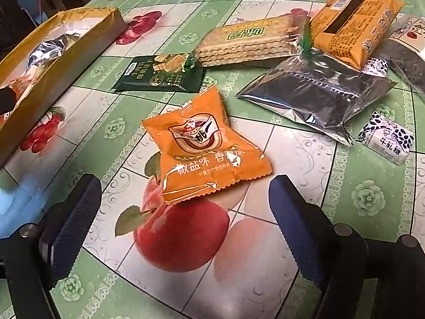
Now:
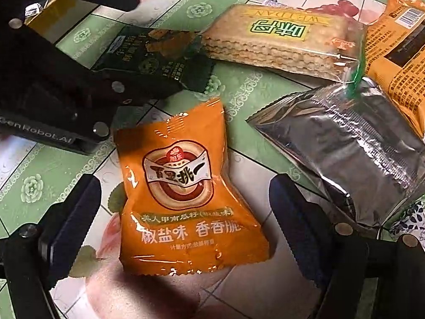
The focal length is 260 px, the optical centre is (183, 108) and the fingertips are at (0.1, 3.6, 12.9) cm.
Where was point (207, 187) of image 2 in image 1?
[217, 136]
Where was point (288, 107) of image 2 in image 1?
[262, 79]
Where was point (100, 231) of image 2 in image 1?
[141, 192]
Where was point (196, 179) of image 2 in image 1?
[208, 135]
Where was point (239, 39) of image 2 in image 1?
[221, 46]
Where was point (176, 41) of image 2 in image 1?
[175, 60]
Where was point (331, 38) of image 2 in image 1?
[282, 28]
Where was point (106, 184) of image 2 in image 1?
[141, 159]
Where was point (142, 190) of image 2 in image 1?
[172, 143]
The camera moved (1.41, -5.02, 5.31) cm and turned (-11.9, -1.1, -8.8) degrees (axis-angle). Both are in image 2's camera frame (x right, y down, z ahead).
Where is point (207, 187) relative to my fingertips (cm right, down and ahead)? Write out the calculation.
Same point in image 1: (217, 136)
Lens distortion: small
With the camera's turn undone = (217, 136) rotated by (11.9, 1.1, 8.8) degrees = (221, 87)
Disparity in y = 87 - 187 = -100 px
Pixels from centre = 87 - 108 = -21 px
Depth = (focal length * move down - pixels from centre * move ahead) / disparity = (260 * (-5.02) - (-21) * 5.31) / (-100) = (-1305.2 - (-111.51)) / (-100) = -1193.69 / (-100) = 11.9 cm
Right of the camera ~ 1.2 cm
Down from the camera ~ 3.8 cm
From the fingertips = (right, down, depth) - fingertips = (1.2, 3.8, 11.9) - (0.1, 3.6, 12.9) = (1.1, 0.2, -1.0) cm
Is that point where the fingertips would close? yes
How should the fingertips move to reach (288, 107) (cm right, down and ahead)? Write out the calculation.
Same point in image 1: (262, 79)
Lens distortion: small
With the camera's turn undone = (262, 79) rotated by (11.9, 1.1, 8.8) degrees = (279, 36)
Disparity in y = 36 - 107 = -71 px
Pixels from centre = 36 - 108 = -72 px
Depth = (focal length * move down - pixels from centre * move ahead) / disparity = (260 * (-5.02) - (-72) * 5.31) / (-71) = (-1305.2 - (-382.32)) / (-71) = -922.88 / (-71) = 13.0 cm
Right of the camera ~ 5.6 cm
Down from the camera ~ -0.1 cm
From the fingertips = (right, down, depth) - fingertips = (5.6, -0.1, 13.0) - (0.1, 3.6, 12.9) = (5.5, -3.7, 0.1) cm
Is that point where the fingertips would close? no
